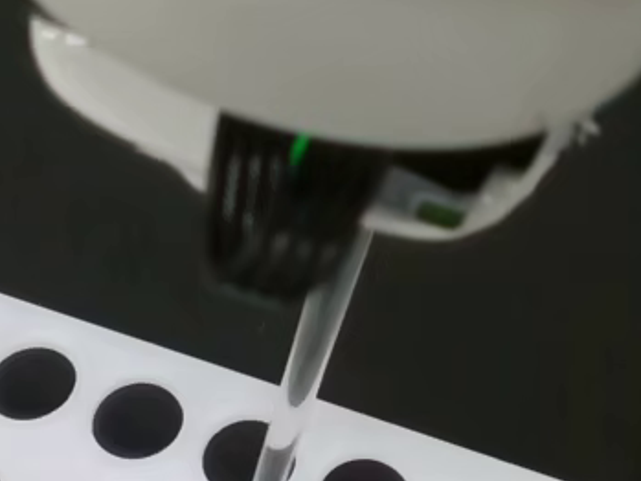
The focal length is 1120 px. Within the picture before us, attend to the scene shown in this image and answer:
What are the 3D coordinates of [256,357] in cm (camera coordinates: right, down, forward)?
(-2.2, 4.0, 38.4)

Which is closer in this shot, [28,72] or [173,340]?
[173,340]

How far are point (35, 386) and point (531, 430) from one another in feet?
0.531

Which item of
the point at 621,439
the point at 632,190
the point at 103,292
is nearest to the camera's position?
the point at 621,439

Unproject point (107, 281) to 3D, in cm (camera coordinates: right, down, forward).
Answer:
(-7.7, 1.5, 40.1)

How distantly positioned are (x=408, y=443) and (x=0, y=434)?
0.097 metres

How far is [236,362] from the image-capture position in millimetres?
383

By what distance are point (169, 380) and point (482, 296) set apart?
16.0cm

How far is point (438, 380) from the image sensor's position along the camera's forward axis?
1.247 ft

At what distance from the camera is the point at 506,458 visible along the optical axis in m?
0.363

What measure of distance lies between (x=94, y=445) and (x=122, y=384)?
0.062 feet

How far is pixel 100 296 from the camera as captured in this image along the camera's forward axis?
0.398m

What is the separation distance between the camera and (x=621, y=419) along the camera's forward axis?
373 millimetres

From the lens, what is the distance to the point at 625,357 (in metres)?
0.388

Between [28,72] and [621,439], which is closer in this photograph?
[621,439]

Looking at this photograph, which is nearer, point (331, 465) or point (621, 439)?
point (331, 465)

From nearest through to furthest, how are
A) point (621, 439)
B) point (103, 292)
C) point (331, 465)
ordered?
1. point (331, 465)
2. point (621, 439)
3. point (103, 292)

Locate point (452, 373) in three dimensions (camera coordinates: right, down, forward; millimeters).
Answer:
(45, 46, 382)

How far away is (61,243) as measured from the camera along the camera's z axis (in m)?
0.411

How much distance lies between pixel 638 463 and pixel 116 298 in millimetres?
186

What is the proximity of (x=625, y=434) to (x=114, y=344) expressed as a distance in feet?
0.592

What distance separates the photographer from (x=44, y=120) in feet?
1.472

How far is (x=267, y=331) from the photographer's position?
391 mm
